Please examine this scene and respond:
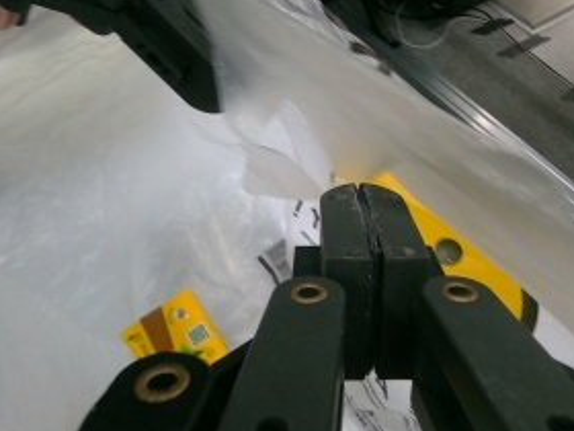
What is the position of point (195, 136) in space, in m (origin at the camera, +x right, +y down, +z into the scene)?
(-0.086, -0.076, 0.438)

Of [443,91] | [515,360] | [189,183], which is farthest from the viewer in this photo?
[443,91]

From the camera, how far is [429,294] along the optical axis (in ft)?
0.232

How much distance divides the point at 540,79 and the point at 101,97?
4.665ft

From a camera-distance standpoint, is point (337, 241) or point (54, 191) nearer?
point (337, 241)

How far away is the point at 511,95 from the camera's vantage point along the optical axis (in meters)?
1.364

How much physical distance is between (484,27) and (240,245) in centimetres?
156.9

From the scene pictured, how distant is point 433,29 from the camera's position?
1.558 meters

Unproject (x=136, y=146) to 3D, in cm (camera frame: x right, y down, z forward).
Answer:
(-14.1, -6.5, 43.6)

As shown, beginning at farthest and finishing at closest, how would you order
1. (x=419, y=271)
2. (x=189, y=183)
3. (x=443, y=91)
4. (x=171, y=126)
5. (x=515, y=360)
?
(x=443, y=91)
(x=171, y=126)
(x=189, y=183)
(x=419, y=271)
(x=515, y=360)

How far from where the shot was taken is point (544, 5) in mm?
1597

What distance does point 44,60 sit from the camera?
0.509m

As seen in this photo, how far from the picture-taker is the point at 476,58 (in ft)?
4.799

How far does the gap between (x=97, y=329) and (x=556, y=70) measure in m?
1.599

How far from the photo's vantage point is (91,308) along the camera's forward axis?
353 mm

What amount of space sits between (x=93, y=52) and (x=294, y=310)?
1.738ft

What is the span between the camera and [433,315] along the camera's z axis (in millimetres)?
67

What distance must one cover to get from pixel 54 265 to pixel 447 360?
377 millimetres

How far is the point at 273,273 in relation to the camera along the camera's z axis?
0.351 metres

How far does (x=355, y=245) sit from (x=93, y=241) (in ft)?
1.140

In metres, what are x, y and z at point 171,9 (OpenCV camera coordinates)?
(-0.040, -0.072, 0.159)

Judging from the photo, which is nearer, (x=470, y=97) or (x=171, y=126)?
(x=171, y=126)

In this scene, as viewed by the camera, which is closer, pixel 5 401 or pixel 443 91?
pixel 5 401
